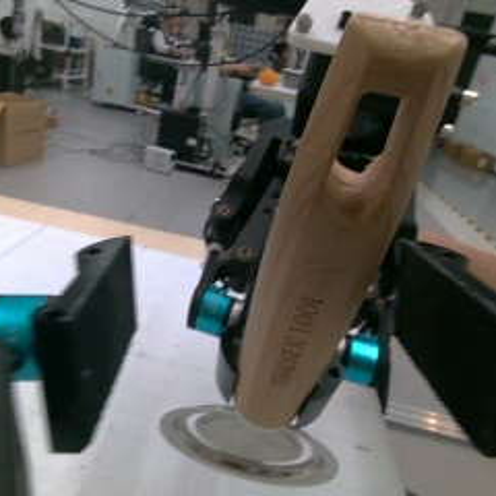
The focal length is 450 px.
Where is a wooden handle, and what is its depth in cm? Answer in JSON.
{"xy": [399, 56], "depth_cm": 7.9}
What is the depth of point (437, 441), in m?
0.334
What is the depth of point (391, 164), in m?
0.088
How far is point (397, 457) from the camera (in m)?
0.312
